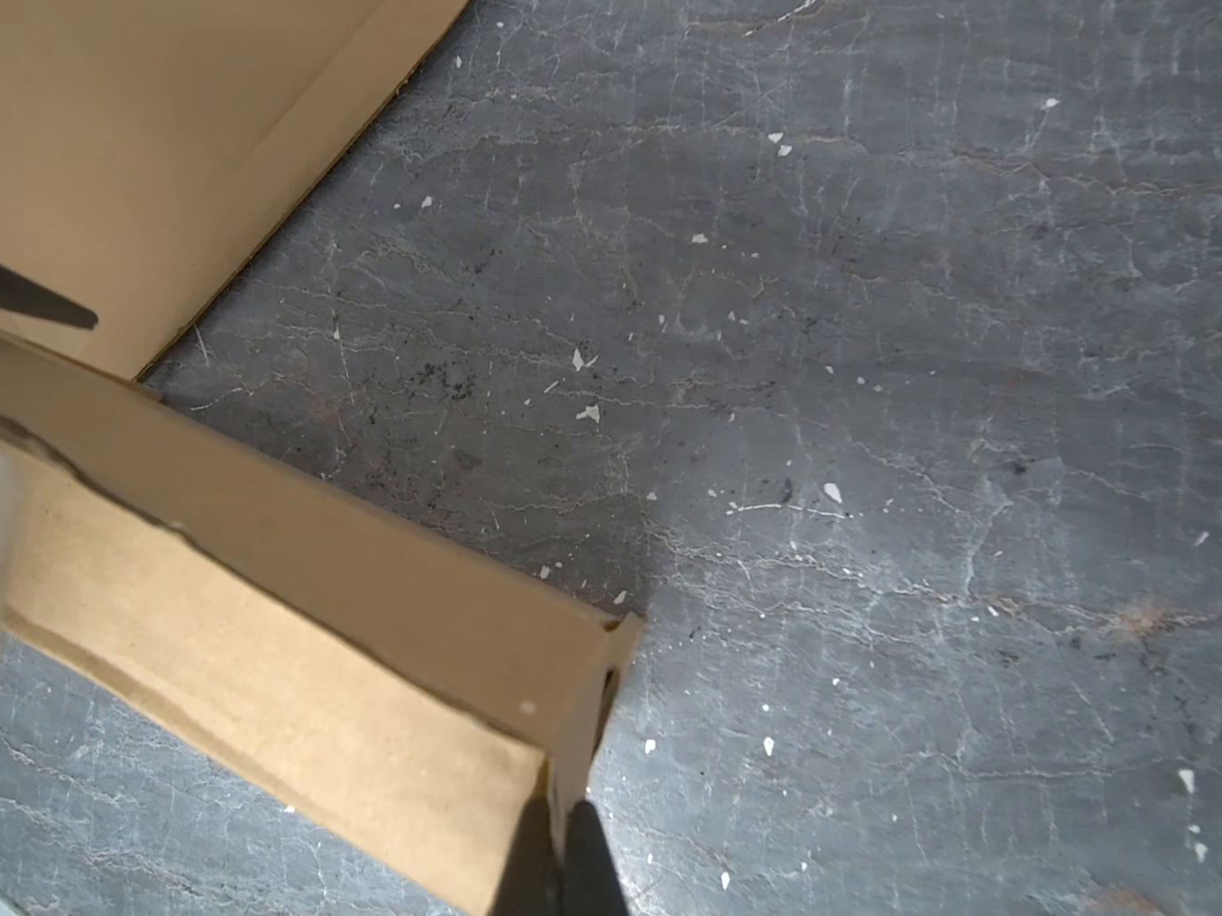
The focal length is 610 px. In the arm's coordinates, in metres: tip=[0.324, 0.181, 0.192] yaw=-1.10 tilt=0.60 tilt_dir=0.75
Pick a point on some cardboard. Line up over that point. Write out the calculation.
Cardboard: at (124, 99)
Going straight down, the gripper lands at: (632, 646)
Offset right in the image: about -0.284 m
Offset up in the image: about 0.284 m
Image right, in the arm's axes = (cos(yaw), sin(yaw)) = (cos(-1.10), sin(-1.10)) = (0.454, -0.891)
Image up, in the arm's axes = (-sin(yaw), cos(yaw)) = (0.891, 0.454)
Move = offset right * image right + offset up * image up = -0.284 * (0.454, -0.891) + 0.284 * (0.891, 0.454) = (0.124, 0.382) m
Target = tip + move = (0.324, 0.181) + (0.124, 0.382) = (0.448, 0.563) m
Distance to move = sqrt(0.124^2 + 0.382^2) = 0.402 m
Lined up already (within 0.02 m)? 0.402 >= 0.02, so no
